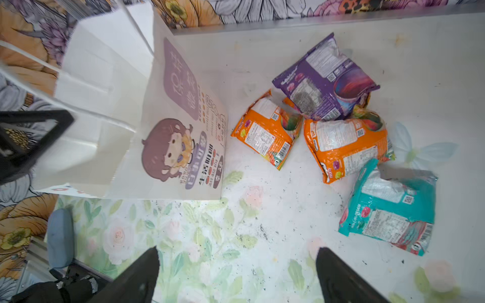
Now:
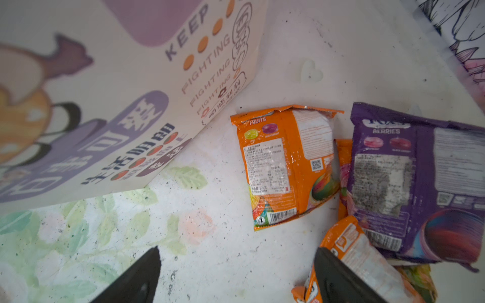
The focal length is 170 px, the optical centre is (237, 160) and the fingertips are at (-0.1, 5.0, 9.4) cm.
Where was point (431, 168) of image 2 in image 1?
[315, 72]
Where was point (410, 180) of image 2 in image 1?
[313, 84]
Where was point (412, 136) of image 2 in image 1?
[300, 70]
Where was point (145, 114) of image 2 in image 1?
[203, 140]
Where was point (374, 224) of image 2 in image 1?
[320, 113]
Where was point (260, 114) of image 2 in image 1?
[240, 122]
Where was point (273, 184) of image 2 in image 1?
[267, 141]
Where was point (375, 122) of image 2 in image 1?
[285, 79]
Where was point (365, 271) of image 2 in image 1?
[327, 132]
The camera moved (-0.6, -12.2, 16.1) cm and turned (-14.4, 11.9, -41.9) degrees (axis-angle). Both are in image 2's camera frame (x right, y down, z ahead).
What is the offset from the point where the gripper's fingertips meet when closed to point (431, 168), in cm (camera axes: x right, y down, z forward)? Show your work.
Match in image 1: (315, 72)
Lens distortion: small, but non-square pixels can throw off triangulation
Depth by eye ≈ 16.8 cm
Right of the camera ≈ 19.2 cm
Down from the camera ≈ 0.6 cm
From the fingertips = (right, down, depth) - fingertips = (19.2, 0.6, 16.8) - (-0.1, 5.0, 9.4) = (19.3, -4.4, 7.4) cm
Between the fingers? no
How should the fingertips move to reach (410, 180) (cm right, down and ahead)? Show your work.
Match in image 1: (313, 84)
Lens distortion: small, but non-square pixels can throw off triangulation
Depth by eye ≈ 17.2 cm
Right of the camera ≈ 17.5 cm
Down from the camera ≈ 1.8 cm
From the fingertips = (right, down, depth) - fingertips = (17.5, 1.8, 17.2) - (-0.1, 5.0, 9.4) = (17.6, -3.2, 7.8) cm
Between the fingers? no
